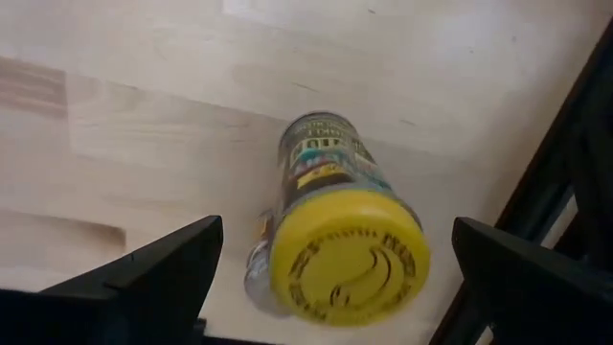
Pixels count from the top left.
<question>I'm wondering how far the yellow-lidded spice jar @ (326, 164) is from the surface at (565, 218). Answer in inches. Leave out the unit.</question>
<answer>7.7</answer>
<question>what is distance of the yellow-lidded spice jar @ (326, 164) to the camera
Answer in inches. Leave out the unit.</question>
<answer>4.3</answer>
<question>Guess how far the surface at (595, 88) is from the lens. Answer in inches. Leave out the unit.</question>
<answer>6.6</answer>
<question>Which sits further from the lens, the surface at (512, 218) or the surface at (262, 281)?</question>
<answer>surface at (512, 218)</answer>
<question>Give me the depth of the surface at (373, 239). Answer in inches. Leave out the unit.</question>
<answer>3.4</answer>
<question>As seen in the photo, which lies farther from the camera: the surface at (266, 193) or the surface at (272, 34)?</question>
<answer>surface at (266, 193)</answer>
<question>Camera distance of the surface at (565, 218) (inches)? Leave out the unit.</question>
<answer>8.1</answer>
